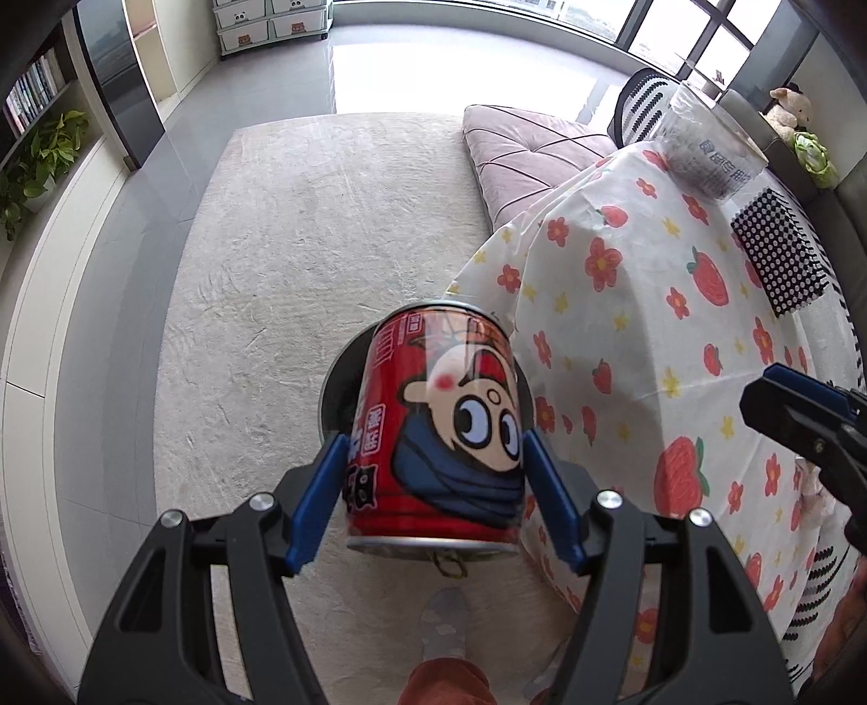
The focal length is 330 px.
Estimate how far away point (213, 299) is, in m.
0.61
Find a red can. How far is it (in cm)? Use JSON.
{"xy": [434, 473], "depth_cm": 8.3}
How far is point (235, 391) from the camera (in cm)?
56.3
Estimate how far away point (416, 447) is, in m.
0.09
